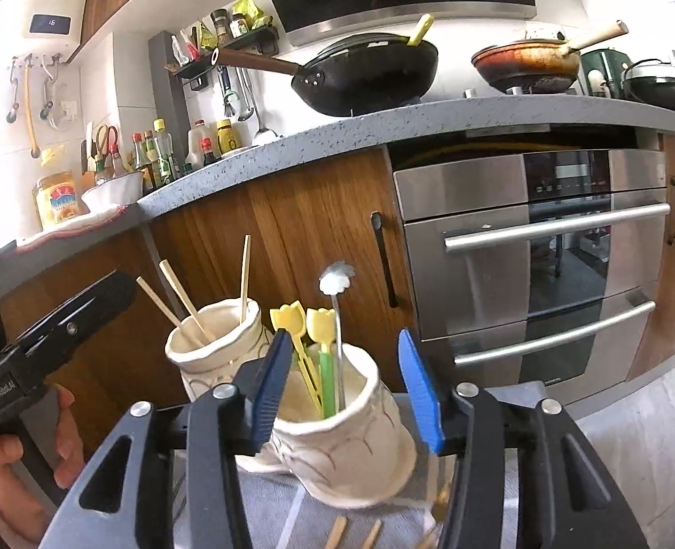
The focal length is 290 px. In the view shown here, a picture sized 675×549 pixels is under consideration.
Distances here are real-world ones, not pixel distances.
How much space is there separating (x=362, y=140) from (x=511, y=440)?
0.36 meters

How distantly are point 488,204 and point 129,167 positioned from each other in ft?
3.27

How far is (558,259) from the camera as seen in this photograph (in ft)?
1.26

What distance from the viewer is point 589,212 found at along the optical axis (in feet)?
1.11

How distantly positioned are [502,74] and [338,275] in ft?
2.25

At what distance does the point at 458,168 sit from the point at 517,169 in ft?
0.32

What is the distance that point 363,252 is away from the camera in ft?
1.44

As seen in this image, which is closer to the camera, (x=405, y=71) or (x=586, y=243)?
(x=586, y=243)

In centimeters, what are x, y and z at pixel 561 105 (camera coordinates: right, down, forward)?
(31.7, -23.8, 26.4)

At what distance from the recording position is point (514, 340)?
17.98 inches

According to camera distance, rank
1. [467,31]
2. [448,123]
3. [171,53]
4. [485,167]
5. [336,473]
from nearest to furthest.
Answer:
[336,473]
[448,123]
[485,167]
[467,31]
[171,53]

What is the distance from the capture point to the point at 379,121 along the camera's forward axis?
0.33 meters

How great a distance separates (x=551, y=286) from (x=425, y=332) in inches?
9.72

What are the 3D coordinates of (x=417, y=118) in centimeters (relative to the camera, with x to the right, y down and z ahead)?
(10.1, -19.9, 32.1)

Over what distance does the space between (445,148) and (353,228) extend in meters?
0.19

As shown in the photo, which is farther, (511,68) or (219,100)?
(219,100)

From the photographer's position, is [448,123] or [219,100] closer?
[448,123]

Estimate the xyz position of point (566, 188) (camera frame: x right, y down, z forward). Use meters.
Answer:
(0.361, -0.133, 0.336)

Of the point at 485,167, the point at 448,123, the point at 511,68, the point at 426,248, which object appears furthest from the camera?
the point at 511,68

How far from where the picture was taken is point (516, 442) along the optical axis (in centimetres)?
6.1

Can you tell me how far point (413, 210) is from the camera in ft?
1.31

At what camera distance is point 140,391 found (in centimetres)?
41.1

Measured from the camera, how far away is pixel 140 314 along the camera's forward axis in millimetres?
457
